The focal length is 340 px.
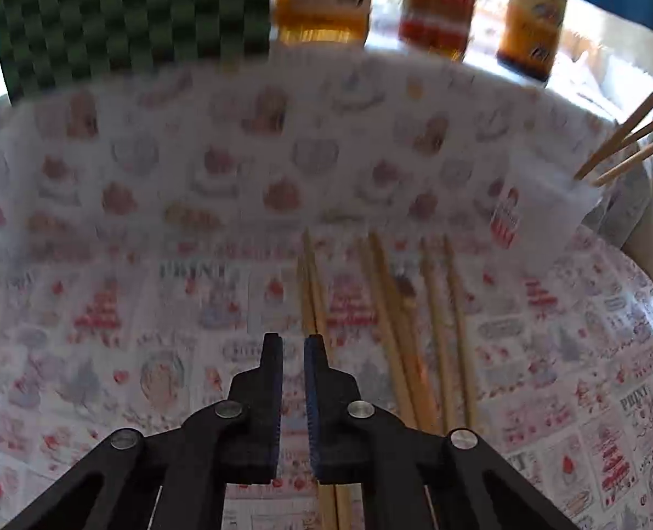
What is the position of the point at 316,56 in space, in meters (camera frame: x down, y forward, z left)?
(-0.133, 0.186, 0.003)

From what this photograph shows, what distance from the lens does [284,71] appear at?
0.618 feet

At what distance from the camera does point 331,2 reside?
0.18m

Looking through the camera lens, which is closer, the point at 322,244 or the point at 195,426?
the point at 195,426

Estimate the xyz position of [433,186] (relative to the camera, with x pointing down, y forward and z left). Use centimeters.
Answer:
(-6.9, 28.5, -9.7)

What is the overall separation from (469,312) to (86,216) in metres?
0.31

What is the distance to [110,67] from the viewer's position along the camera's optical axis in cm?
13.6

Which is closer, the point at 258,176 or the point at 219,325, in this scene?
the point at 219,325

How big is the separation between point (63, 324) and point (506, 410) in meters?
0.30

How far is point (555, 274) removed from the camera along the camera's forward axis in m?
0.28

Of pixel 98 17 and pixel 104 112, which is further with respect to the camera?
pixel 104 112

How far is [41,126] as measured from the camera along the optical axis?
0.16 metres

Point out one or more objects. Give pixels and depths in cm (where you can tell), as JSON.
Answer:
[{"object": "clear plastic cup", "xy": [543, 204]}, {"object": "printed tablecloth", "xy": [99, 330], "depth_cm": 18.4}]

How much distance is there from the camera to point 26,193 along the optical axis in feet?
0.60

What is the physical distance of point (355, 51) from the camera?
0.19 m

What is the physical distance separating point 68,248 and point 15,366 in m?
0.12

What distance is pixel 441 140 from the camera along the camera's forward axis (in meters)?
0.25
